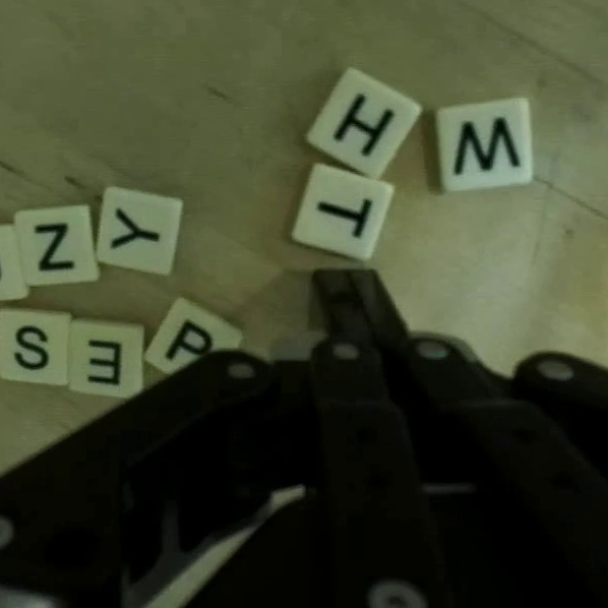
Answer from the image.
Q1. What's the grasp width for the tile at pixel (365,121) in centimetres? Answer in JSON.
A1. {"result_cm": 1.9}

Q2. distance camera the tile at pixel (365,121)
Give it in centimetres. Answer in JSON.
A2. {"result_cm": 16.4}

